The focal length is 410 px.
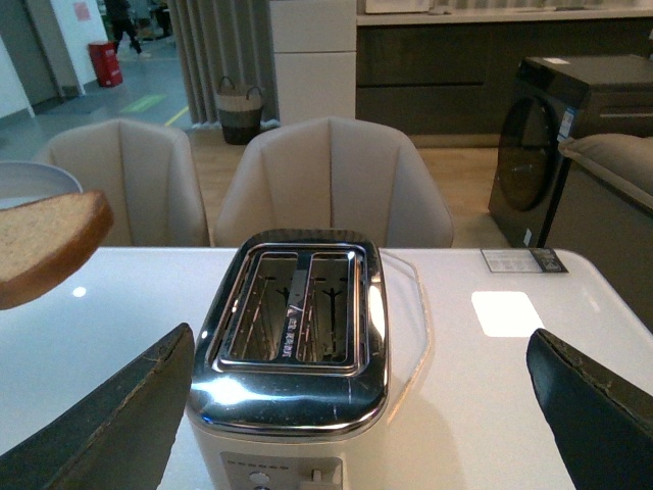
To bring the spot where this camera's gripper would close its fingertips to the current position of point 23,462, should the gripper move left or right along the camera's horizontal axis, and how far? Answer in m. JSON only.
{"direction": "left", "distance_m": 0.052}

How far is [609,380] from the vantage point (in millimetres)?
79

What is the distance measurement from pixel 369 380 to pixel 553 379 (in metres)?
0.201

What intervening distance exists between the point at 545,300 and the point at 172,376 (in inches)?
26.40

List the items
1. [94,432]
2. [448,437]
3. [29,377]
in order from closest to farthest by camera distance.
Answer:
[94,432] → [448,437] → [29,377]

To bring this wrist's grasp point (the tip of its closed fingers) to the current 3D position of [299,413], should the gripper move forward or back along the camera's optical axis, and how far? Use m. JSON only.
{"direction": "forward", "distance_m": 0.161}

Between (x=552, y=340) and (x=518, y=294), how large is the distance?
0.616 meters

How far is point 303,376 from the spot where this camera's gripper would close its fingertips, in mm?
196

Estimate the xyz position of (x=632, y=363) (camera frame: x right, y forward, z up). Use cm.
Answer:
(40.5, 53.4, -15.2)

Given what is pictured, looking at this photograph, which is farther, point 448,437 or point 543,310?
point 543,310

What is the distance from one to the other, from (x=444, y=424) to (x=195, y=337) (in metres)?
0.350

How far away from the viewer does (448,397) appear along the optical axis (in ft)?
1.599

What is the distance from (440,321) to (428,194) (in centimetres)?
32.8

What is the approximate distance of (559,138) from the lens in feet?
5.278

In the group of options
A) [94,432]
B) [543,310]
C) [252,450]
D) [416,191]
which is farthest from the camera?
[416,191]

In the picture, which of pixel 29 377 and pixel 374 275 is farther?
pixel 29 377

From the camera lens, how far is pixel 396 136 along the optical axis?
34.60 inches

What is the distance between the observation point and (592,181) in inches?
56.07

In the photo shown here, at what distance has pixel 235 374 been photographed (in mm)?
287

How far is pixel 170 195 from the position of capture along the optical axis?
916 mm

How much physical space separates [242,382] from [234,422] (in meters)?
0.028

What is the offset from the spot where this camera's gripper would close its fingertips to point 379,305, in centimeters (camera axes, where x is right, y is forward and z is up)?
(3.6, 24.3, -2.5)

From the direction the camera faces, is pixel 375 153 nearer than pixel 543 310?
No

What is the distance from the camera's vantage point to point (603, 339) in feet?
1.869

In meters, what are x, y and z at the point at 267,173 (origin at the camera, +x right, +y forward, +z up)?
(-0.127, 0.879, 0.166)

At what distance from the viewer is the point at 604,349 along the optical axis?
555 mm

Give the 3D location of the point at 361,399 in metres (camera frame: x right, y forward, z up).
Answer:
(0.023, 0.268, -0.099)
